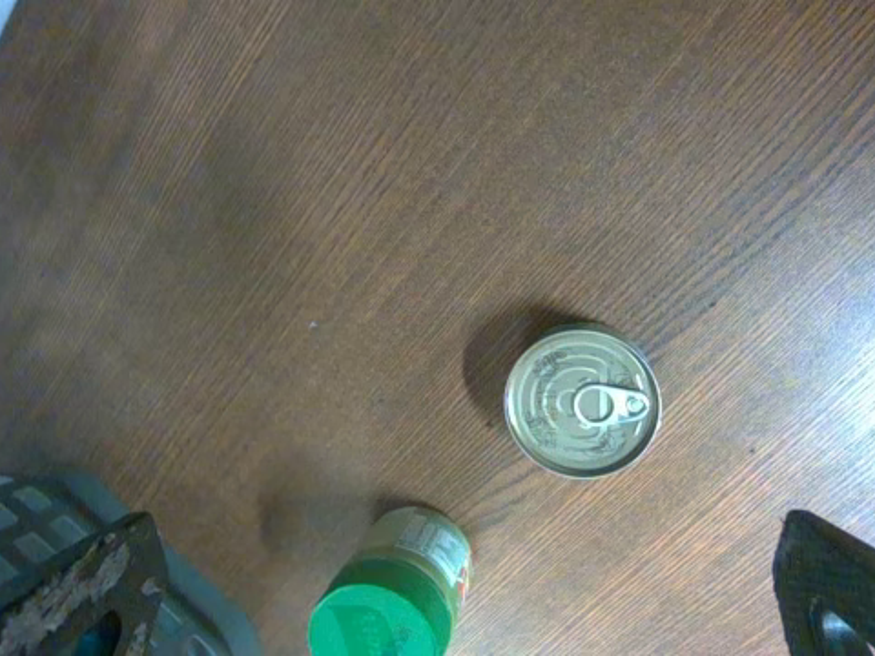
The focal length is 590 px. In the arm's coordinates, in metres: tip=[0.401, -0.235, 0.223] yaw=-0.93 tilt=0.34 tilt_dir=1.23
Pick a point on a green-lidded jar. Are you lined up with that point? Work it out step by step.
Green-lidded jar: at (392, 600)
Spot straight below the gripper: (555, 337)
Gap right in the picture ≈ -0.069 m
Gap up in the picture ≈ -0.118 m
Picture right, in the arm's axes = (cos(yaw), sin(yaw)) = (cos(-0.93), sin(-0.93)) = (0.598, -0.802)
Picture up, in the arm's axes = (-sin(yaw), cos(yaw)) = (0.802, 0.598)
Move = gap right × picture right + gap up × picture up = -0.069 × (0.598, -0.802) + (-0.118) × (0.802, 0.598) = (-0.136, -0.015) m
New position = tip + move = (0.401, -0.235) + (-0.136, -0.015) = (0.265, -0.250) m
Length of the move = √((-0.136)² + (-0.015)²) = 0.137 m
Lined up (within 0.02 m)? 0.137 ≥ 0.02, so no
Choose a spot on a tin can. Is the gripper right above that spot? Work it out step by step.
Tin can: at (582, 398)
Spot straight below the gripper: (555, 337)
Gap right in the picture ≈ 0.014 m
Gap up in the picture ≈ -0.030 m
Picture right, in the arm's axes = (cos(yaw), sin(yaw)) = (cos(-0.93), sin(-0.93)) = (0.598, -0.802)
Picture up, in the arm's axes = (-sin(yaw), cos(yaw)) = (0.802, 0.598)
Move = gap right × picture right + gap up × picture up = 0.014 × (0.598, -0.802) + (-0.030) × (0.802, 0.598) = (-0.016, -0.029) m
New position = tip + move = (0.401, -0.235) + (-0.016, -0.029) = (0.385, -0.264) m
Length of the move = √((-0.016)² + (-0.029)²) = 0.033 m
Lined up (within 0.02 m)? 0.033 ≥ 0.02, so no
